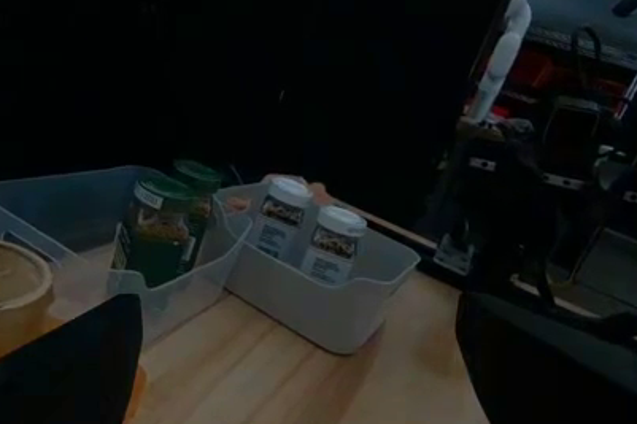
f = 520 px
Relative to my fingers, the white-lidded jar near (328, 262) is on my right.
To line the gripper up with the round white lid near (339, 218), it needs to move 6.1 cm to the right.
Compared with the jaws, the green-lidded jar near (194, 175) is off to the left.
From the lens, the green-lidded jar near (194, 175) is about 41.2 cm away.
